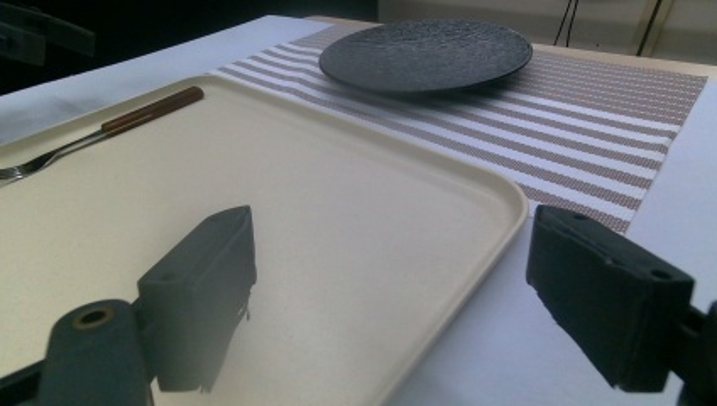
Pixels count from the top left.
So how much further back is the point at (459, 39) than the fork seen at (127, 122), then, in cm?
7.6 centimeters
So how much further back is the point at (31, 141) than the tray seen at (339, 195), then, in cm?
9.0 centimeters
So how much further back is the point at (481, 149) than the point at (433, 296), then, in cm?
9.3 centimeters
